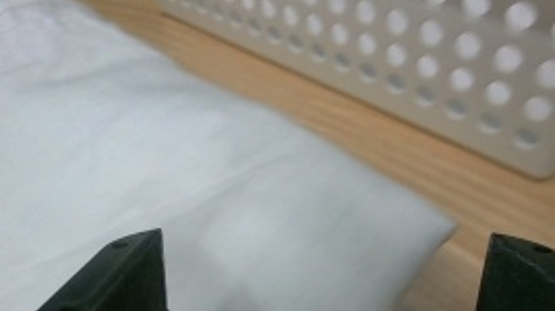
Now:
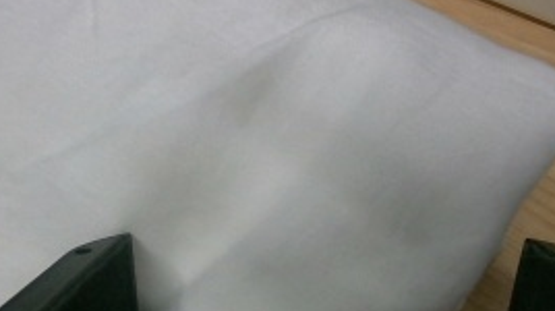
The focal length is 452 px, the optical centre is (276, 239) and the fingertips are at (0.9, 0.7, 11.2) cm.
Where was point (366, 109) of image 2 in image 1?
[293, 231]
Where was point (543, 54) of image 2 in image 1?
[451, 170]
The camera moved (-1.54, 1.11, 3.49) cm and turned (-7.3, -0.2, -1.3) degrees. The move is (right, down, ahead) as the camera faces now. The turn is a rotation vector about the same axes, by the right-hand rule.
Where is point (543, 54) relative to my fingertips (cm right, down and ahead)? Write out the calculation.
Same point in image 1: (451, 170)
Lens distortion: small
Corrected for the turn = (451, 170) rotated by (7.3, 0.2, 1.3) degrees = (460, 114)
Parallax in x = 460 − 543 = -83 px
Pixels from centre = 460 − 276 = 184 px
Depth = (focal length × move right − pixels from centre × move ahead) / parallax = (452 × (-1.54) − 184 × 3.49) / (-83) = (-696.08 − 642.16) / (-83) = -1338.24 / (-83) = 16.1 cm
Right of the camera = (x − centre x) × depth / focal length = (543 − 276) × 16.1 / 452 = 9.5 cm
Down from the camera = (y − centre y) × depth / focal length = (54 − 239) × 16.1 / 452 = -6.6 cm
From the fingertips = (right, down, depth) − fingertips = (9.5, -6.6, 16.1) − (0.9, 0.7, 11.2) = (8.6, -7.3, 4.9) cm
Between the fingers? no
